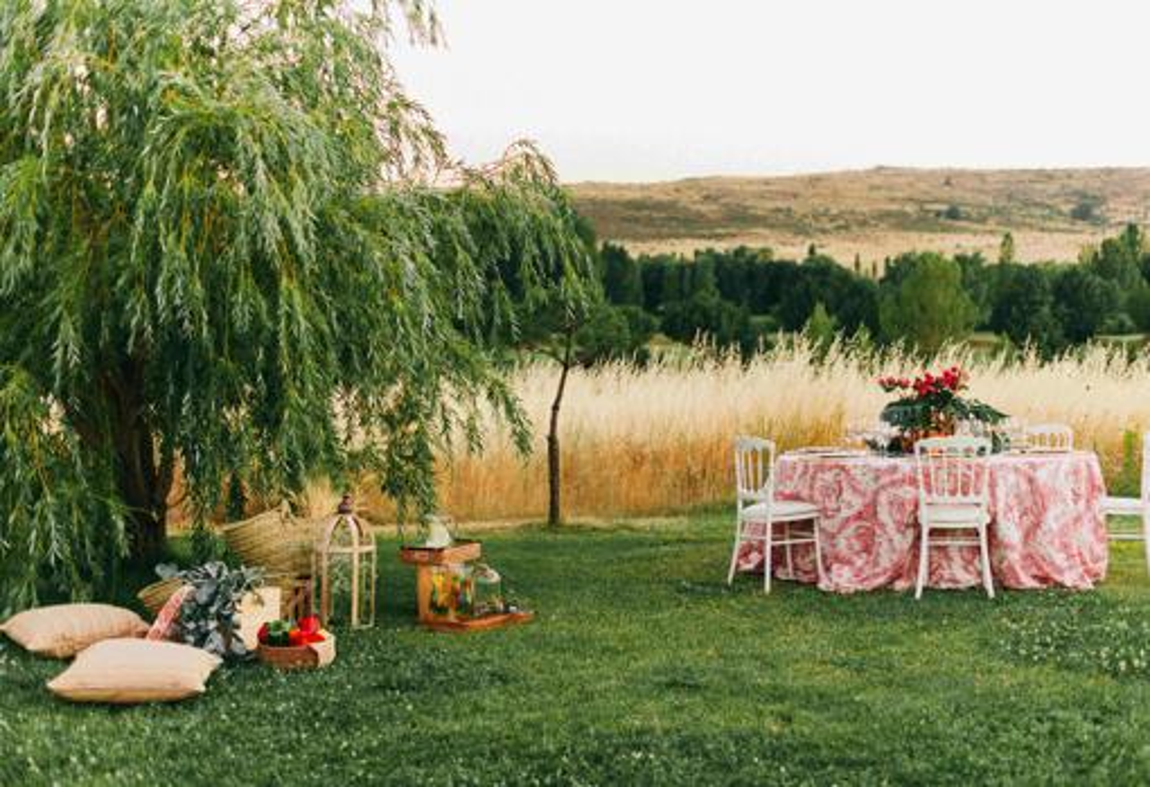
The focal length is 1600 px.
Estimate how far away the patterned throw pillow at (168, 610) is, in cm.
731.2
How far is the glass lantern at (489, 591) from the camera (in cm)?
828.1
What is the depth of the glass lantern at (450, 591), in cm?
821.9
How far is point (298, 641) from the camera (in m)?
7.18
